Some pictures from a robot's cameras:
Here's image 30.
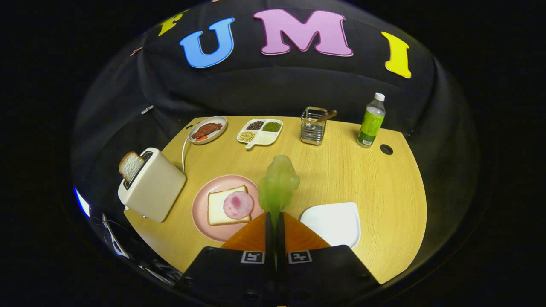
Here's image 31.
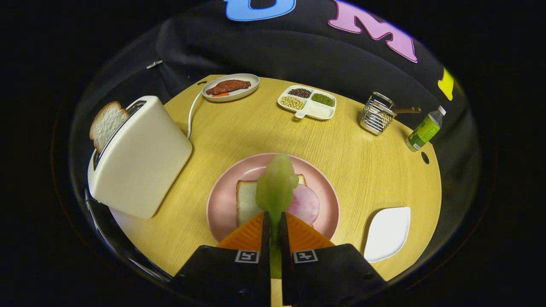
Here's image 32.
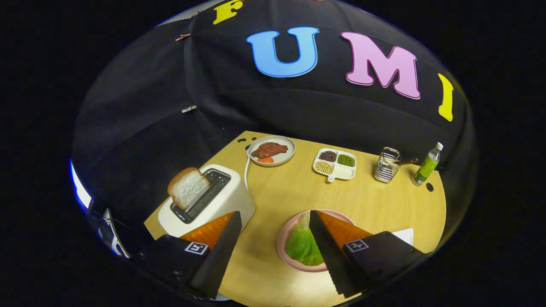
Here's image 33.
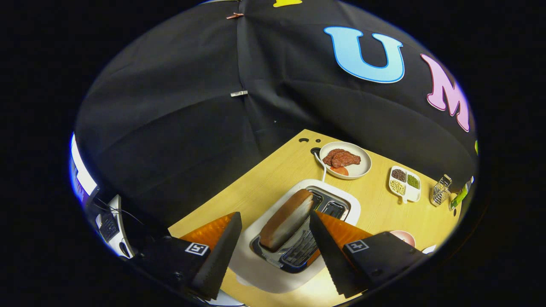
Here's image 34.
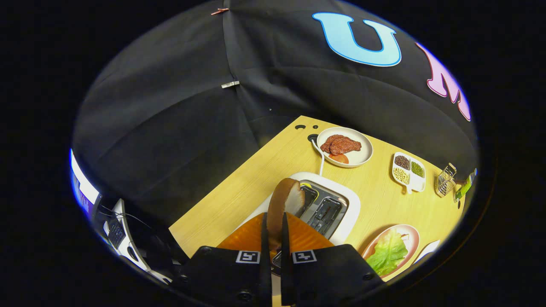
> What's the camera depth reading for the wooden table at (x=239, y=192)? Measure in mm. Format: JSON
{"estimate_mm": 390}
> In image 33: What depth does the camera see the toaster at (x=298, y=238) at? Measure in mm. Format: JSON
{"estimate_mm": 144}
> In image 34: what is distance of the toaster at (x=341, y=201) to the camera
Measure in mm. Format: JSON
{"estimate_mm": 165}
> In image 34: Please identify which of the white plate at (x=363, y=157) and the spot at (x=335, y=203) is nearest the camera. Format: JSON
{"estimate": "spot at (x=335, y=203)"}
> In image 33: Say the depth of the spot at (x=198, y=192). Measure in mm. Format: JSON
{"estimate_mm": 724}
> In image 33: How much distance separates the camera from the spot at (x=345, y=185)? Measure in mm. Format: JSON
{"estimate_mm": 400}
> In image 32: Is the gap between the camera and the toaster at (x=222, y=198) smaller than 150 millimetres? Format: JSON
{"estimate": false}
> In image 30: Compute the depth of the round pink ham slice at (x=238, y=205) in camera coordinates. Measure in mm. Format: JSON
{"estimate_mm": 301}
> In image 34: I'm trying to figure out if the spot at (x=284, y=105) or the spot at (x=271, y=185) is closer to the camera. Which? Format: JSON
{"estimate": "spot at (x=271, y=185)"}
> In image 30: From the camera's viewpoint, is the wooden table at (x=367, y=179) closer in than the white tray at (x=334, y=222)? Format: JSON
{"estimate": false}
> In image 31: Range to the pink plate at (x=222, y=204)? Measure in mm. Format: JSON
{"estimate_mm": 192}
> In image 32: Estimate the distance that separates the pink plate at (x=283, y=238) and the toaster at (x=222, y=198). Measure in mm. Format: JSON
{"estimate_mm": 186}
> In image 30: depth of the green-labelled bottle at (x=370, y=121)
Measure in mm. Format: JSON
{"estimate_mm": 329}
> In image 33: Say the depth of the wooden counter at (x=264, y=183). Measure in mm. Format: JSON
{"estimate_mm": 443}
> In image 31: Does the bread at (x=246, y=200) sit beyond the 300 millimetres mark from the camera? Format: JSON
{"estimate": false}
